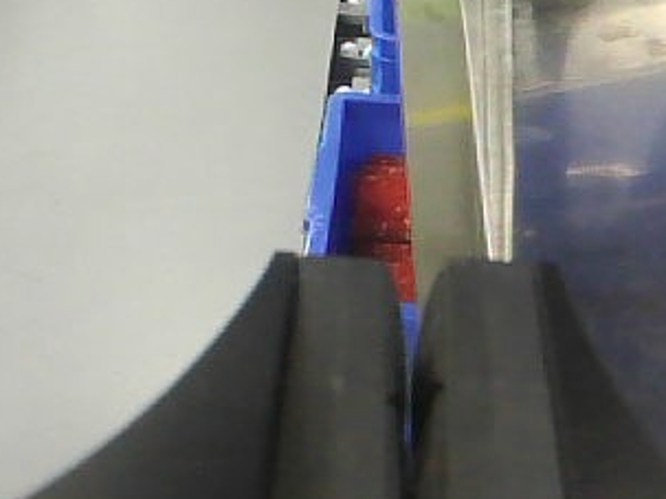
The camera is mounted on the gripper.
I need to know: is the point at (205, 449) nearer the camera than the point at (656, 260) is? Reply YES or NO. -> YES.
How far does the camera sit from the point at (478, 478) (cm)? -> 8.4 cm.
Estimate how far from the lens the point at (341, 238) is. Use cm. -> 92.7 cm.
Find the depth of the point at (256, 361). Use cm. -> 9.9 cm.
